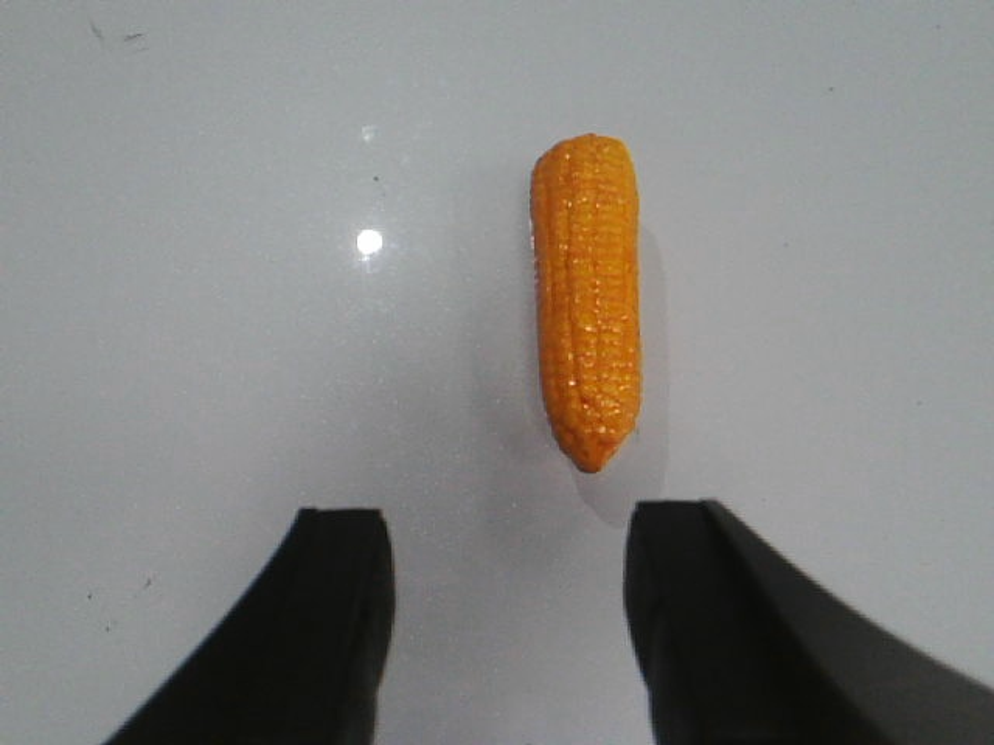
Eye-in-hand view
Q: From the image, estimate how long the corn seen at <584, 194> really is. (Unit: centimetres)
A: It measures roughly 13.2 centimetres.
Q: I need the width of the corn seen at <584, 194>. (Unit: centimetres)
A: The corn seen at <584, 194>: about 3.7 centimetres.
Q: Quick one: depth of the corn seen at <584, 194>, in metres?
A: It's about 0.293 metres away.
